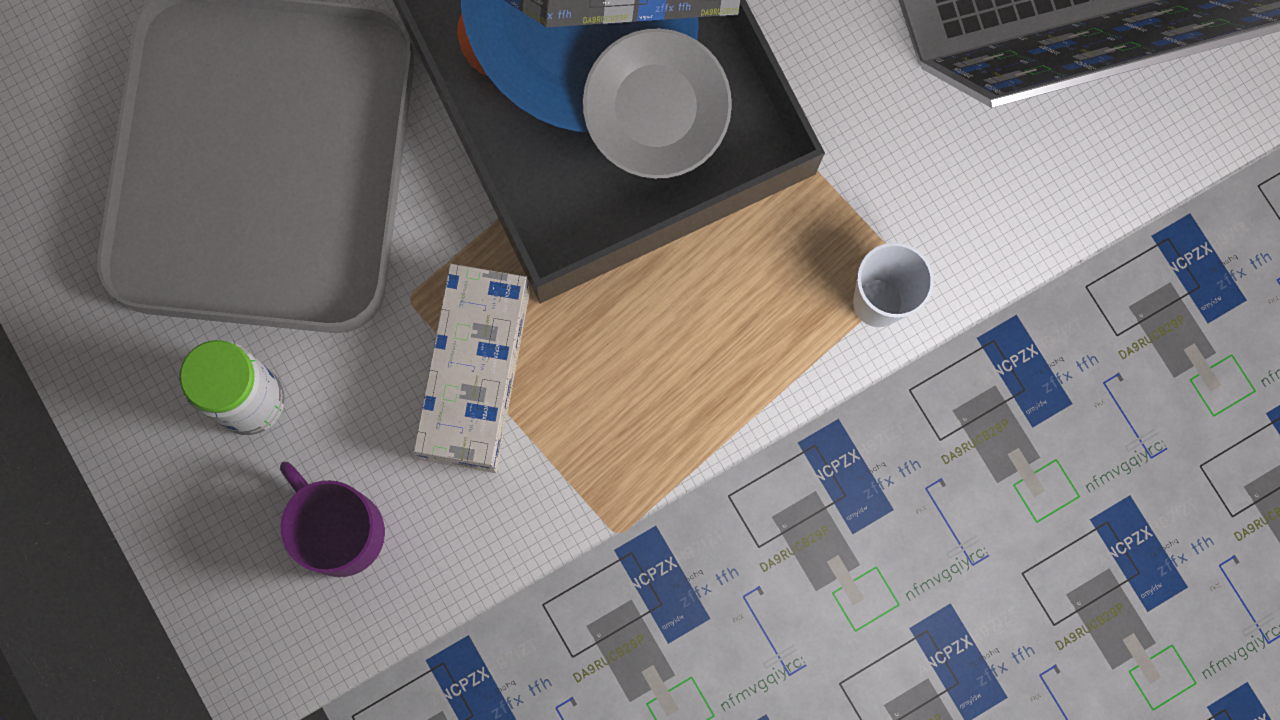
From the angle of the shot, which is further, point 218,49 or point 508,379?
point 218,49

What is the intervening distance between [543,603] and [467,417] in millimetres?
711

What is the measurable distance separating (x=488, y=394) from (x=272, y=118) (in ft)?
1.200

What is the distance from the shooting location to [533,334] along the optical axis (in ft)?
5.503

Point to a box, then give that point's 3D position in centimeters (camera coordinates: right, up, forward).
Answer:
[472, 368], at (-15.4, -0.8, 159.8)

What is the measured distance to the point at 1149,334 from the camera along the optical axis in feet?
7.637

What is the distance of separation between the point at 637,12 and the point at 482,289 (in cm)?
29.2

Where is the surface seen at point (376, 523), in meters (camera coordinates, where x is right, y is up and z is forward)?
(-0.240, -0.149, 1.582)

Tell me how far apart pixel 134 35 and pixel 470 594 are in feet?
2.071

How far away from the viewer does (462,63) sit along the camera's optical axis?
171.9 centimetres

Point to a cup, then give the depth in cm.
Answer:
[892, 284], 168.8 cm

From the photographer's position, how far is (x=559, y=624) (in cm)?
224.6

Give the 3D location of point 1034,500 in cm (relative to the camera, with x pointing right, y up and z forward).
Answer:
(51.9, -18.5, 228.6)

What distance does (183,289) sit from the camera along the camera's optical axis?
1.675 metres

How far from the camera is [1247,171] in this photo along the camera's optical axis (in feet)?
7.773

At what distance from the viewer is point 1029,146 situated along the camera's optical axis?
1.721 meters

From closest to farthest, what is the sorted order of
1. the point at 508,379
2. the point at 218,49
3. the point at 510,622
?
the point at 508,379
the point at 218,49
the point at 510,622

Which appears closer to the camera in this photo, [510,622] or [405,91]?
[405,91]

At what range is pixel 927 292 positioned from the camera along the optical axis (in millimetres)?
1593
